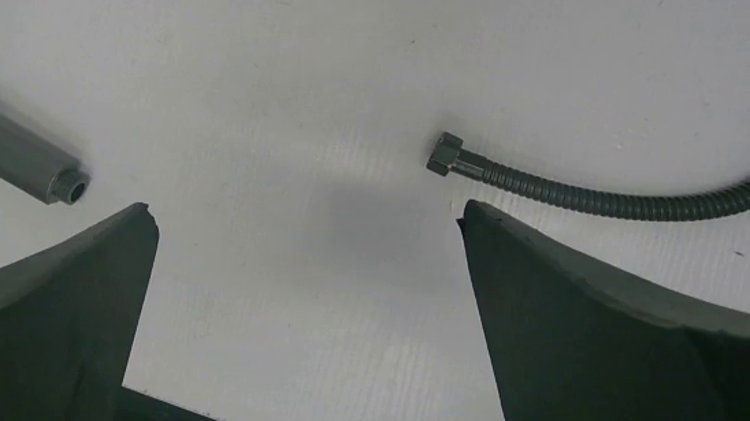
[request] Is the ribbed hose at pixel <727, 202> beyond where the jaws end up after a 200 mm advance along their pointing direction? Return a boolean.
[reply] False
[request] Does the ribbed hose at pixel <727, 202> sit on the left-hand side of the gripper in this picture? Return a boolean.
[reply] False
